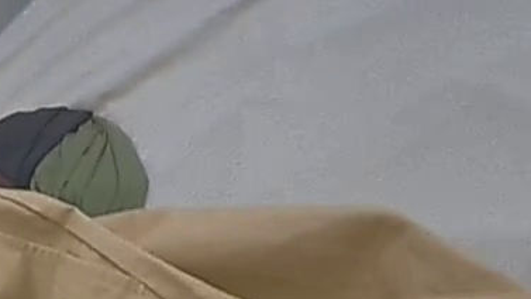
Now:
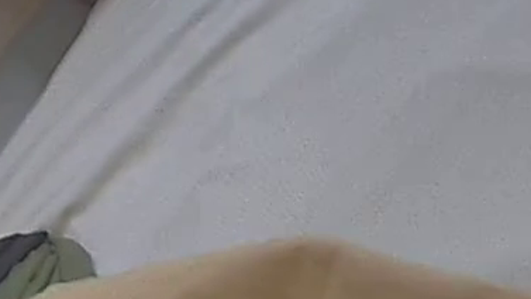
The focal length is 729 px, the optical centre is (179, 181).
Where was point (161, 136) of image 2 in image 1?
[203, 51]
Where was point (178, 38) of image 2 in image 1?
out of view
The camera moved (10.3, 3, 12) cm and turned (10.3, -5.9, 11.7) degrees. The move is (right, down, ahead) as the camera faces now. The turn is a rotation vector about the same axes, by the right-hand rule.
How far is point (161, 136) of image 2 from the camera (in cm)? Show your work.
Same point in image 1: (203, 51)
Lens distortion: small
Corrected for the turn = (203, 51) rotated by (-10.3, 5.9, -11.7) degrees = (264, 172)
Shift in x = 264 − 161 = 103 px
Pixels from centre = 264 − 179 = 85 px
Depth = (focal length × move right − pixels from centre × move ahead) ÷ shift = (729 × 10.3 − 85 × 12) ÷ 103 = (7508.7 − 1020) ÷ 103 = 6488.7 ÷ 103 = 63.0 cm
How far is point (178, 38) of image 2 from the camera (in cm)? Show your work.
Same point in image 1: out of view, so can't triangulate
Depth by eye ≈ 79.2 cm
